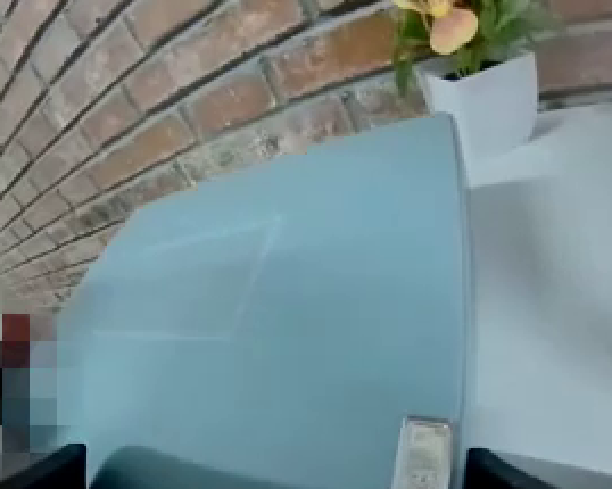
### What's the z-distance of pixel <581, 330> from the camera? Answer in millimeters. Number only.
128

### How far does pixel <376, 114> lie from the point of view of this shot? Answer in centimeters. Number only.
32.7

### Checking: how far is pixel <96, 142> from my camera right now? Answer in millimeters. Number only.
447

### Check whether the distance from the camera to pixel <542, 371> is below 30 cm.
Yes

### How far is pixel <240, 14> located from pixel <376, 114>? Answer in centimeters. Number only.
15.9

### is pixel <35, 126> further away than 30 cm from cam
Yes

